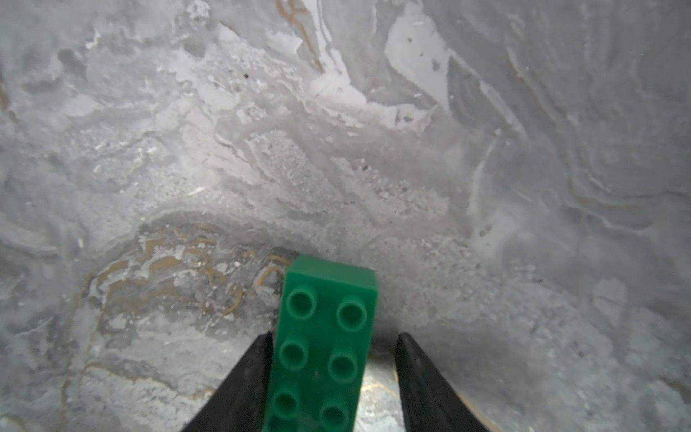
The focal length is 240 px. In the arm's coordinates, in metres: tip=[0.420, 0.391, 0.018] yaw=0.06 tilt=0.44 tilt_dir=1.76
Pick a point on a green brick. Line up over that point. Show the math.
Green brick: pixel (326, 298)
Where the gripper would land: (336, 349)
Error right in the picture ≈ -0.002 m
Error up in the picture ≈ 0.025 m
Picture right, in the arm's axes = (cos(yaw), sin(yaw)) = (cos(0.06), sin(0.06)) = (0.998, 0.060)
Picture up, in the arm's axes = (-sin(yaw), cos(yaw)) = (-0.060, 0.998)
Move = error right × picture right + error up × picture up = -0.002 × (0.998, 0.060) + 0.025 × (-0.060, 0.998) = (-0.003, 0.025) m
Goal = tip + move = (0.420, 0.391) + (-0.003, 0.025) = (0.417, 0.416) m
Distance to move = √((-0.003)² + 0.025²) = 0.025 m
Lined up already (within 0.02 m)? 0.025 ≥ 0.02, so no
